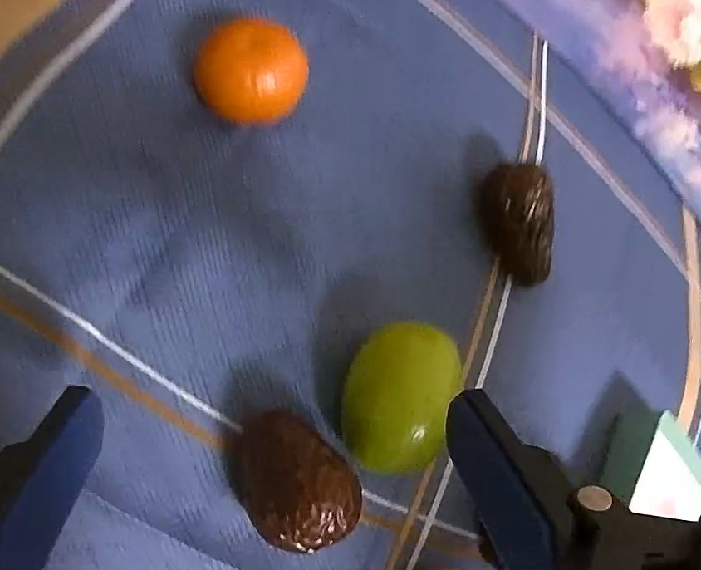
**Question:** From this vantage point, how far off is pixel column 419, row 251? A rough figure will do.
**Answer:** ~20 cm

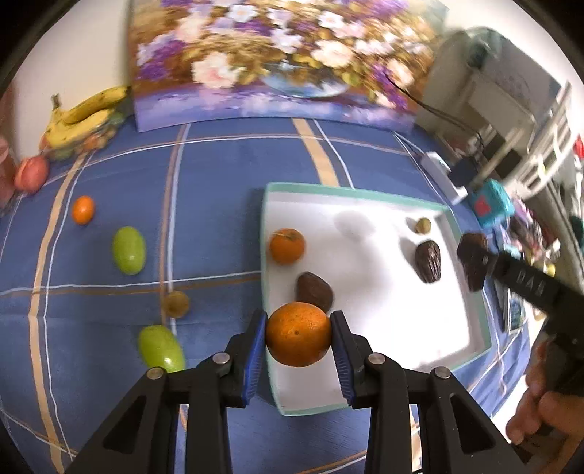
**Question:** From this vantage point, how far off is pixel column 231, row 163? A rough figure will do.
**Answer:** ~28 cm

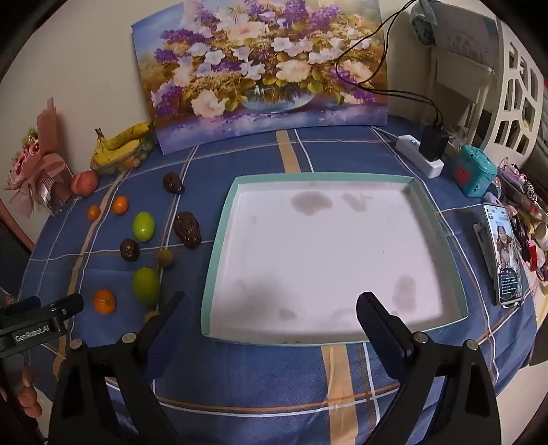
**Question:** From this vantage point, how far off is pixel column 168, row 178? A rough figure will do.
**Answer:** ~34 cm

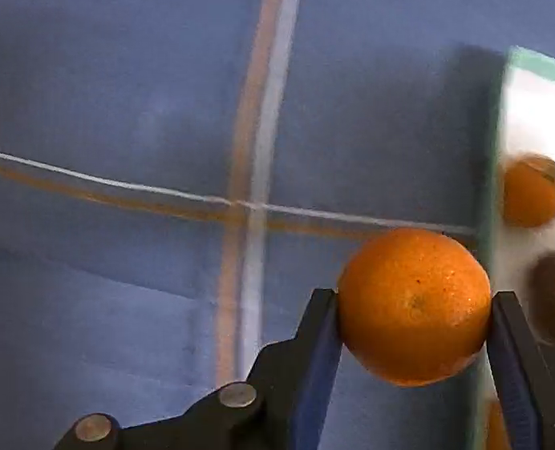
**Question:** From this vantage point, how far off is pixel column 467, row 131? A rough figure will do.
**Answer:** ~23 cm

